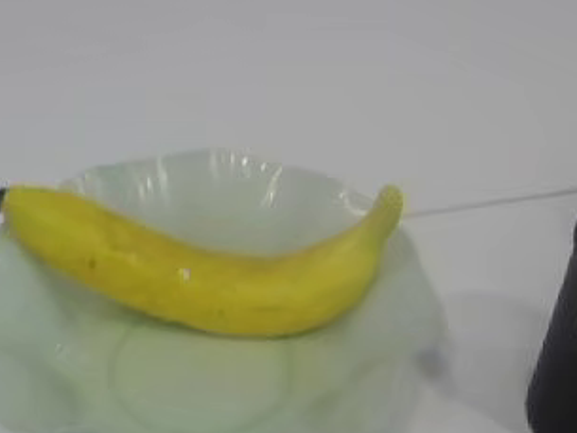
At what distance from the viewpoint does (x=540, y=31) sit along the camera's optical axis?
0.77 m

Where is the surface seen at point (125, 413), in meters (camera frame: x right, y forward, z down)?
(-0.077, 0.433, 0.093)

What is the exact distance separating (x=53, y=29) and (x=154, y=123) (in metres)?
0.16

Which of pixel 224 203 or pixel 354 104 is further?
pixel 354 104

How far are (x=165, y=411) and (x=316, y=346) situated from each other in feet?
0.28

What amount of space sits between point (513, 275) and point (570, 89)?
223mm

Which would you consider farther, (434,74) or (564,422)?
(434,74)

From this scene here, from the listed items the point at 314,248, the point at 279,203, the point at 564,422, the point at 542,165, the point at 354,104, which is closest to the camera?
the point at 564,422

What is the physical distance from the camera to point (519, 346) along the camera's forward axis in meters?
0.48

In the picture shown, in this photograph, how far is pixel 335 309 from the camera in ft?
1.50

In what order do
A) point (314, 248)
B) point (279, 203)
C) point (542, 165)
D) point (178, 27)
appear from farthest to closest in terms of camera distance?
point (178, 27)
point (542, 165)
point (279, 203)
point (314, 248)

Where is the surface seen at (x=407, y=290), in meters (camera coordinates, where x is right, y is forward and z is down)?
(0.057, 0.443, 0.035)

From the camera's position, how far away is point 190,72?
688mm

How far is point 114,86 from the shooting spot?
0.67m

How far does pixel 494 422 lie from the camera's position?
0.44 metres

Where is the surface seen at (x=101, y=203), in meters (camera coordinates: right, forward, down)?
(-0.098, 0.486, -0.007)

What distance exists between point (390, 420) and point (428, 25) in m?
0.42

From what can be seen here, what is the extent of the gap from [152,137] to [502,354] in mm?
274

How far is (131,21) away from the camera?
29.44 inches

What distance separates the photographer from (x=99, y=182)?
48.9 centimetres

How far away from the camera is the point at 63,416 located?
42.8 cm

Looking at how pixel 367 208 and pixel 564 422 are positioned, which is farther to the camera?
pixel 367 208

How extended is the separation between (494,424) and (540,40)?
40.6 centimetres
